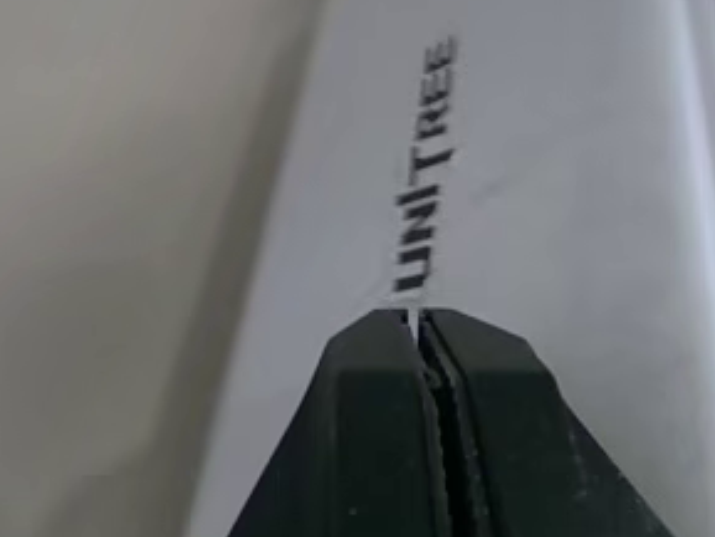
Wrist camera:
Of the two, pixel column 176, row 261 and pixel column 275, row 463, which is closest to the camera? pixel column 275, row 463
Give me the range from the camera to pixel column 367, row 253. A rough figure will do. 139 mm
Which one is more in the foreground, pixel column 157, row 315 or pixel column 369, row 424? pixel column 369, row 424
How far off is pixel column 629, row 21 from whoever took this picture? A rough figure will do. 134 mm
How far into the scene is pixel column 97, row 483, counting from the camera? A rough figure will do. 158 mm
